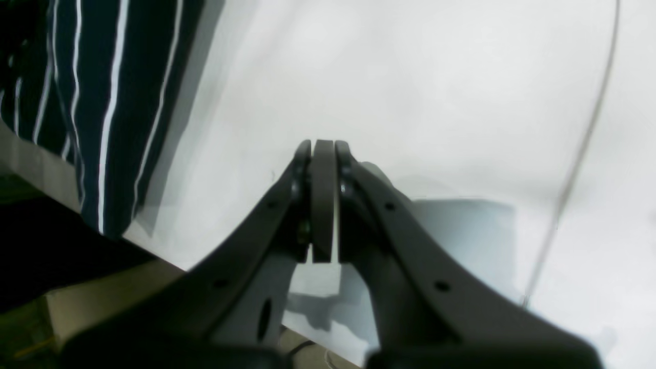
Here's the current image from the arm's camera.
depth from camera for pixel (595, 267)
I need it in metres.
0.110
Tell me the distance from the viewpoint to pixel (227, 200). I need it in metres.
0.200
Pixel (534, 110) or pixel (399, 302), which one's closer?
pixel (399, 302)
I want to know how far pixel (621, 244) is from the camera. I need it in metres.
0.105
How far does pixel (609, 308) lie from the point of view of this shot in metres?
0.110
How far is pixel (271, 113) from me, looking through this camera in metres?
0.171
